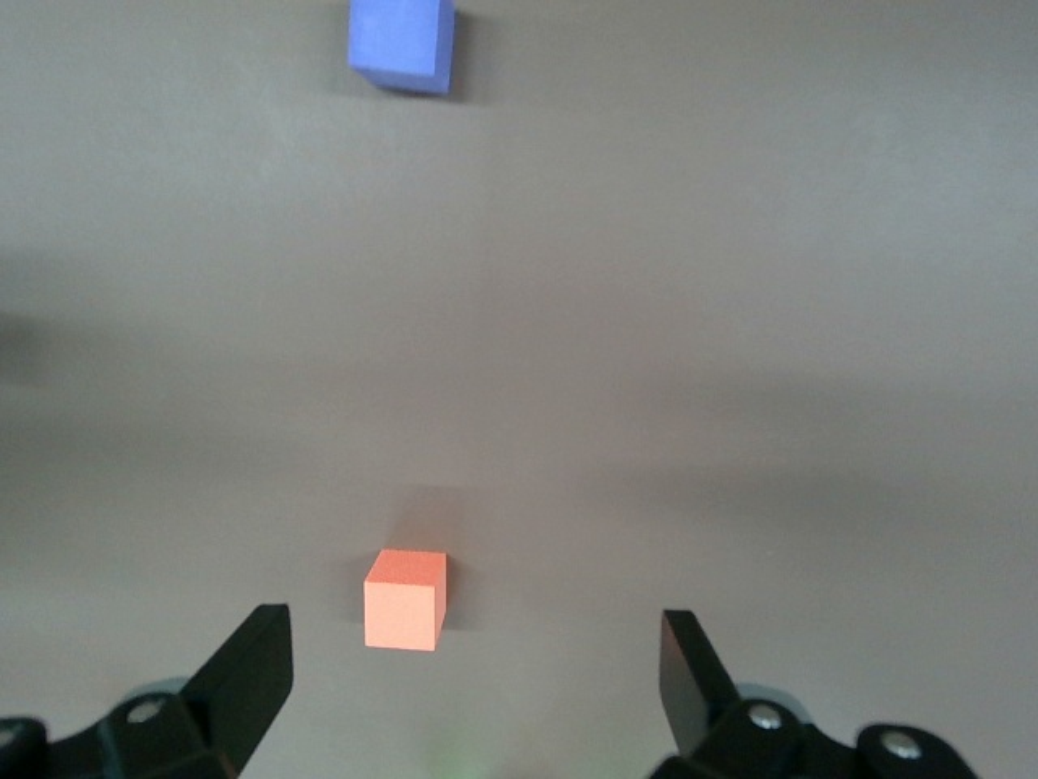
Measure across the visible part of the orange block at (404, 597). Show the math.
True size ~ 8.3 cm
Edge pixels: (401, 650), (408, 551)
Size in pixels = sqrt((408 - 401)**2 + (650 - 551)**2) = 99 px
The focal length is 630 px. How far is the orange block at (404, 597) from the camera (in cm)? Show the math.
Distance from the camera = focal length * true size / size in pixels = 630 * 8.3 / 99 = 52.8 cm
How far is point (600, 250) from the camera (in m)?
0.503
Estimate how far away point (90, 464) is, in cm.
56.5
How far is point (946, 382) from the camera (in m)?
0.517
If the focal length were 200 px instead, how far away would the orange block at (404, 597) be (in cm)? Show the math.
Distance from the camera = focal length * true size / size in pixels = 200 * 8.3 / 99 = 16.8 cm
